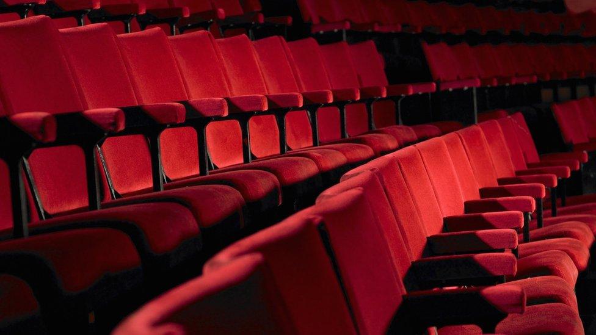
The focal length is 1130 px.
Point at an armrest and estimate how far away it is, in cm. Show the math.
Pixel: (457, 309)
Opposite edges: (393, 316), (525, 299)
Span in the image = sqrt((525 - 393)^2 + (316 - 299)^2) = 133 px
Real span: about 35.2 cm
Depth = focal length * real span / span in the image = 1130 * 35.2 / 133 = 299.1 cm
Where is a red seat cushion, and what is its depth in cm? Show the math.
Pixel: (280, 169)
Opposite edges: (212, 171), (318, 170)
Span in the image = sqrt((318 - 212)^2 + (171 - 170)^2) = 106 px
Real span: about 38.2 cm
Depth = focal length * real span / span in the image = 1130 * 38.2 / 106 = 407.2 cm
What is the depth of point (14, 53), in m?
3.48
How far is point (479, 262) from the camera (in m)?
3.42
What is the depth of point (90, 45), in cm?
397.7
